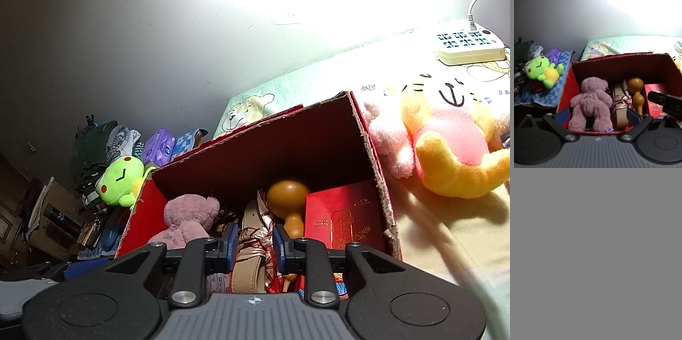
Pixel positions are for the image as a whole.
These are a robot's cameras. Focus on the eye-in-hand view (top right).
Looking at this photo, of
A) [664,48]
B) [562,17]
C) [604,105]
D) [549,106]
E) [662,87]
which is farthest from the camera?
[562,17]

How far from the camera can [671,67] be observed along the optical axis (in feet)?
0.672

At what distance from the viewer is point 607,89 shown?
304 mm

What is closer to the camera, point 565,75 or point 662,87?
point 662,87

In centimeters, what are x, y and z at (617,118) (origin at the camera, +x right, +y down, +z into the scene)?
(4.9, 8.8, 23.2)

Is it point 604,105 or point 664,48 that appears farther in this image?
point 664,48

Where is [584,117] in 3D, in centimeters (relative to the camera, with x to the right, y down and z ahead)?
(-3.2, 7.8, 21.1)

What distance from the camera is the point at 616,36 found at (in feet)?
1.918

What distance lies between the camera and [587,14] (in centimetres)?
47.9

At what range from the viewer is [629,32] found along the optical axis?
0.553 meters

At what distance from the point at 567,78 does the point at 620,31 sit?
20.11 inches

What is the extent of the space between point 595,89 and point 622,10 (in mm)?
518

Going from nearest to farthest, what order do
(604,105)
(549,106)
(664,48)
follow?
(604,105)
(549,106)
(664,48)

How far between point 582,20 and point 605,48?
0.851 feet

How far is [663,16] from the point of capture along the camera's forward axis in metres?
0.393

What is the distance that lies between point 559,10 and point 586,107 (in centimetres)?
62.1

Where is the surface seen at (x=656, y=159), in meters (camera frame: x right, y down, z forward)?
(0.031, 0.041, 0.032)

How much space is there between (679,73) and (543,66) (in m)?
0.509

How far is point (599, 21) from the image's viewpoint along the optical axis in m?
0.513

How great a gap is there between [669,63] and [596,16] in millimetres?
498

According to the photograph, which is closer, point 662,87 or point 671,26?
point 662,87

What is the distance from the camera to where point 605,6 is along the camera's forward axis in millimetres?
429

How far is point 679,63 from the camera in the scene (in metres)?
0.236
